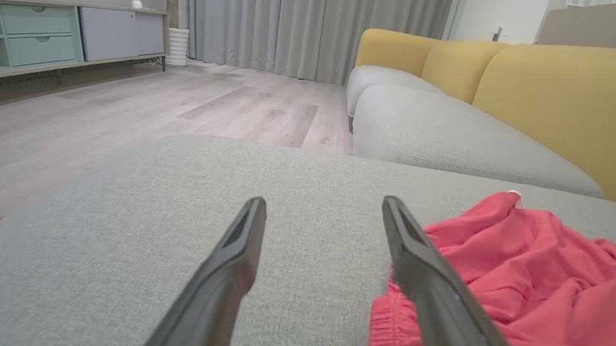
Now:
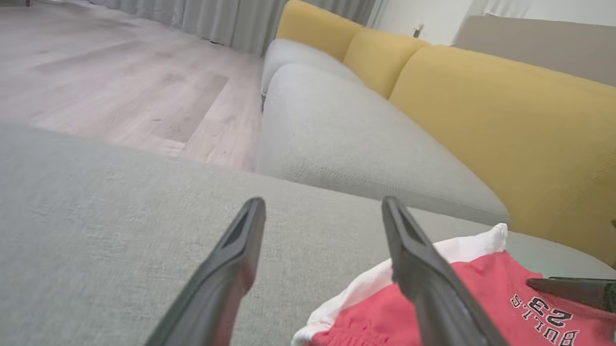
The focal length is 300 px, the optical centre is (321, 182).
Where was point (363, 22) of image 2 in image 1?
[439, 37]
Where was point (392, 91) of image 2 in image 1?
[474, 96]
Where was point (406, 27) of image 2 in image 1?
[483, 33]
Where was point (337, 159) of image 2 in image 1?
[427, 150]
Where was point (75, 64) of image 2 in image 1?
[206, 110]
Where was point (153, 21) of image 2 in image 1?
[252, 69]
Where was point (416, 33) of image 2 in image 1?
[495, 37]
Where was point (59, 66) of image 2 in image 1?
[196, 113]
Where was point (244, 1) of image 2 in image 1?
[324, 39]
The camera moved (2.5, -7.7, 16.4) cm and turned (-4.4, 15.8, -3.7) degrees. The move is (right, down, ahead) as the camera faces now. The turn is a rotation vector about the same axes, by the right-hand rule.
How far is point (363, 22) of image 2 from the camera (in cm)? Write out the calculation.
In image 1: (439, 37)
Lens distortion: small
Without the rotation = (439, 37) rotated by (4.4, -15.8, 3.7) degrees = (363, 24)
Parallax in y = 24 − 22 = 2 px, too small to triangulate
Estimated depth ≈ 337.3 cm
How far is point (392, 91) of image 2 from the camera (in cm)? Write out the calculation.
In image 1: (474, 96)
Lens distortion: small
Without the rotation = (474, 96) rotated by (4.4, -15.8, 3.7) degrees = (388, 87)
Parallax in x = 388 − 392 = -4 px, too small to triangulate
Estimated depth ≈ 164.5 cm
